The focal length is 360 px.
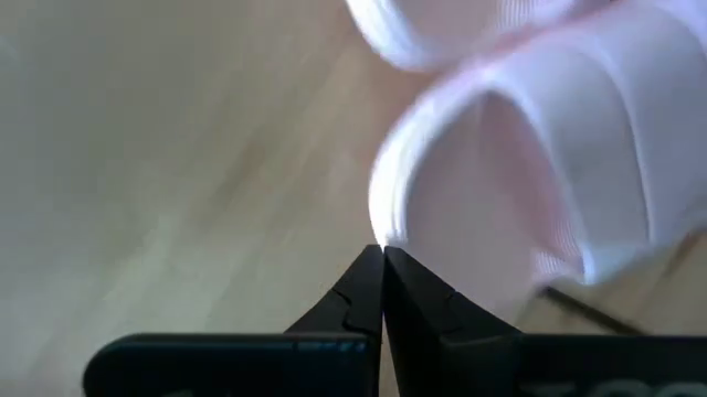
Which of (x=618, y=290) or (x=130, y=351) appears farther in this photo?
(x=618, y=290)

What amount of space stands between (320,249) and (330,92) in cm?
5.8

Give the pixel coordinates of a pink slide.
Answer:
(530, 164)

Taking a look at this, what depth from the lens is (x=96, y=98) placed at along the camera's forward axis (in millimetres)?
100

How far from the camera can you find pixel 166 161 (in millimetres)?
110

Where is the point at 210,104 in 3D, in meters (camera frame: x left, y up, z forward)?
(0.045, 0.030, 0.111)

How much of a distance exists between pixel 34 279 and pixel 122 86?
0.063m

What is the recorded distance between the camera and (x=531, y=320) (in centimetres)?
19.2

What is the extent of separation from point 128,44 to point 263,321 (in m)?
0.100

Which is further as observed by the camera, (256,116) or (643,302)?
(643,302)

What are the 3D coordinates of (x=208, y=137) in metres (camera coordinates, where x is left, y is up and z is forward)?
(0.047, 0.020, 0.113)

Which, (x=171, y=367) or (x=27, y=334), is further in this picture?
(x=27, y=334)

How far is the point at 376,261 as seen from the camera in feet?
0.301

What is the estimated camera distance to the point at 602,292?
21.0cm

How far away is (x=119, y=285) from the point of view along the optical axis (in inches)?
4.46

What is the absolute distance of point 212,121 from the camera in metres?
0.112

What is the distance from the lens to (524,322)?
0.190 metres
